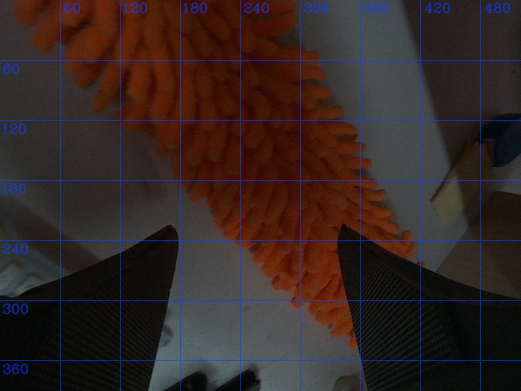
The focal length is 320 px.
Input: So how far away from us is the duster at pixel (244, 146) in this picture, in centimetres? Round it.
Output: 15 centimeters from the camera.
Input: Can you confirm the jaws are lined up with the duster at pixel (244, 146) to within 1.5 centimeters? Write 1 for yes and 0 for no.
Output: 0
